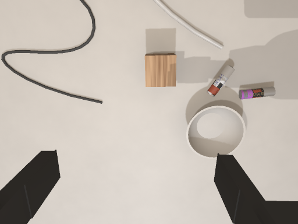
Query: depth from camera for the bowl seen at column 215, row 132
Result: 0.345 meters
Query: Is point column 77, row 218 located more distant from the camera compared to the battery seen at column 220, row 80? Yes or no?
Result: yes
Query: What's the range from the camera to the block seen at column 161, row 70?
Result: 0.276 meters
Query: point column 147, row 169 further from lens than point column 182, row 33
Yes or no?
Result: yes
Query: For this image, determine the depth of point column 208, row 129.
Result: 0.343 meters
